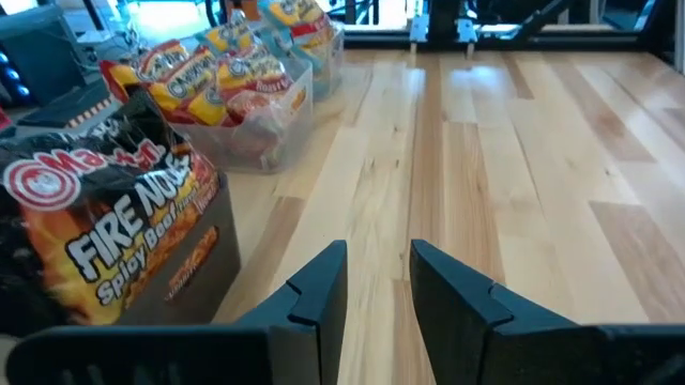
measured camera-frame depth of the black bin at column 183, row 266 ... 0.201 m
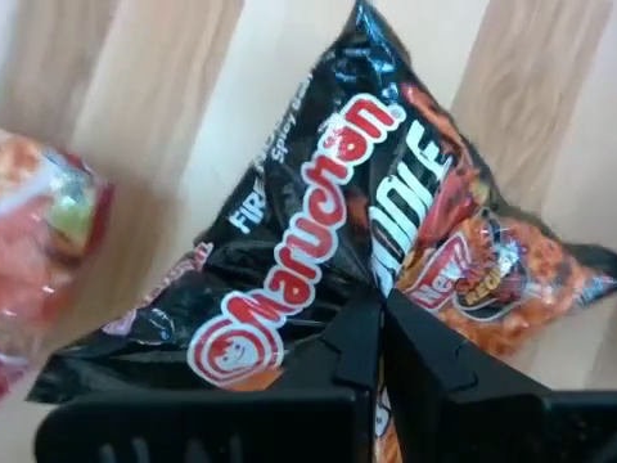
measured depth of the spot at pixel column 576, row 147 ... 0.156 m
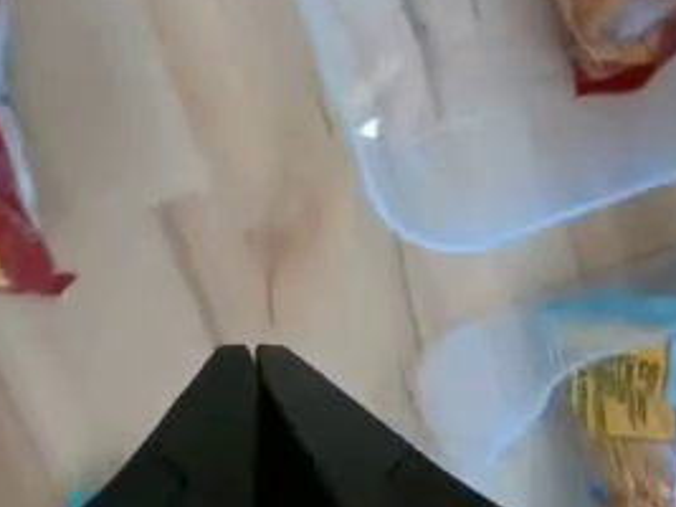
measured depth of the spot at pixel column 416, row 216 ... 0.304 m
